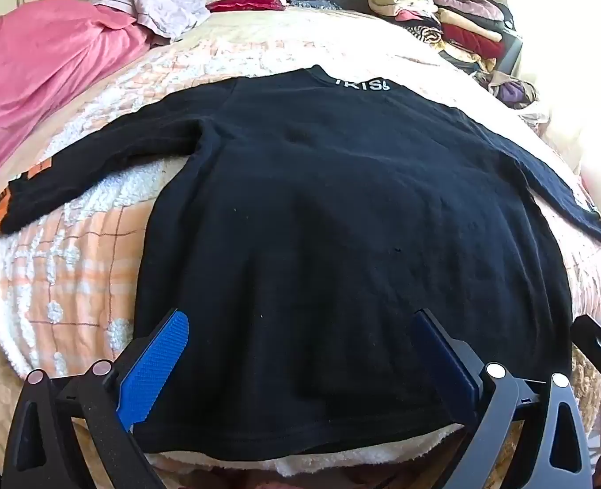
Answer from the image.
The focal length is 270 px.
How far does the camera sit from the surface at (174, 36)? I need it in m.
0.573m
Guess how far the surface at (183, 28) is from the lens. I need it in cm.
62.4cm
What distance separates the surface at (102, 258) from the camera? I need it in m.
0.167m
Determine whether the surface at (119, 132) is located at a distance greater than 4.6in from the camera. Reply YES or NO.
YES
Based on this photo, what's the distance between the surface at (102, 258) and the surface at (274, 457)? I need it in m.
0.182m
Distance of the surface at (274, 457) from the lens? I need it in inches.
4.7in
